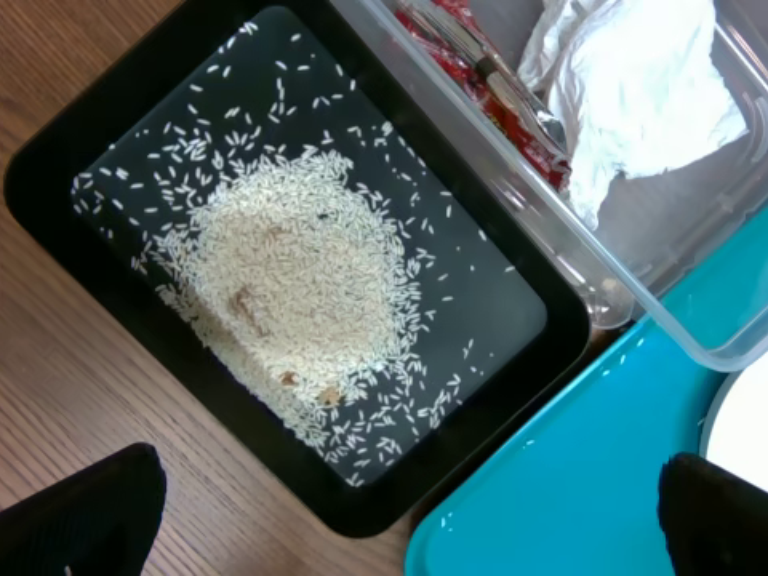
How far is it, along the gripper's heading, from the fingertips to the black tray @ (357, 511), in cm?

Approximately 15 cm.

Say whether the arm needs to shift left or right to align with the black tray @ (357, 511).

The black tray @ (357, 511)? left.

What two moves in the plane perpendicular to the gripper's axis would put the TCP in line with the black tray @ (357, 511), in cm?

The gripper should go 3 cm to the left and 18 cm down.

